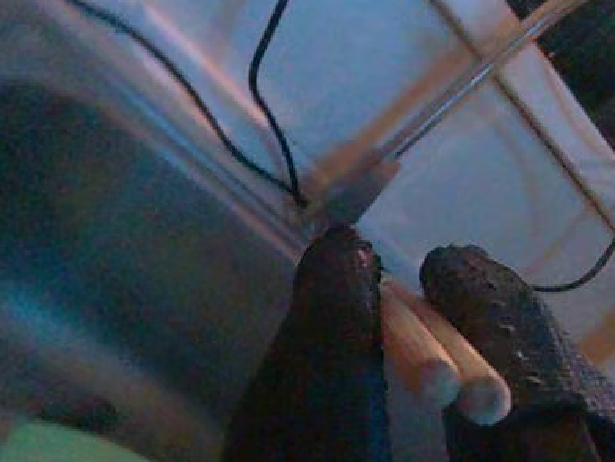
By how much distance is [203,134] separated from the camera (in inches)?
18.12

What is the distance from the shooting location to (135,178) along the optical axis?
41.4 centimetres

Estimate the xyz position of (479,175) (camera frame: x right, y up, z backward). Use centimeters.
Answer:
(15.2, 4.9, -55.4)

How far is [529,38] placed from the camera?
45.5 centimetres

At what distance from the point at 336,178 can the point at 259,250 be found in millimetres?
96

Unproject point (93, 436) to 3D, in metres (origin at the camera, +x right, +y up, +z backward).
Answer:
(-0.129, -0.124, -0.397)

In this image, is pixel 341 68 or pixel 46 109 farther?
pixel 341 68

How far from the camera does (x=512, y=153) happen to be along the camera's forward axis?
545 millimetres

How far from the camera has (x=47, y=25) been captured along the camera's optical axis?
0.369 meters

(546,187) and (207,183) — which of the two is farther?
(546,187)

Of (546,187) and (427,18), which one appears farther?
(546,187)

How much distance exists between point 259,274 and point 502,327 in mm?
403

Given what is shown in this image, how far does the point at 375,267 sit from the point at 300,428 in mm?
34

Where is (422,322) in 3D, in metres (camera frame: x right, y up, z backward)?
(0.014, -0.011, -0.075)

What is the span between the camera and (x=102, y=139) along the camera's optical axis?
0.390 metres

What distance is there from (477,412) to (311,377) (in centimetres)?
1.7

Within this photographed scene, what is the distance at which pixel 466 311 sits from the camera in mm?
75

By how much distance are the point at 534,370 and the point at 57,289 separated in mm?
407

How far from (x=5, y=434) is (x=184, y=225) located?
0.163m

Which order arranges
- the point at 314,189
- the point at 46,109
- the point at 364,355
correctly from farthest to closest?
1. the point at 314,189
2. the point at 46,109
3. the point at 364,355

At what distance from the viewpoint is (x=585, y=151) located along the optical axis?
0.537 m

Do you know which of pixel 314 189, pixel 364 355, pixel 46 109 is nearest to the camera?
pixel 364 355

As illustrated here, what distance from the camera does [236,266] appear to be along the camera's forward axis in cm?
46.3
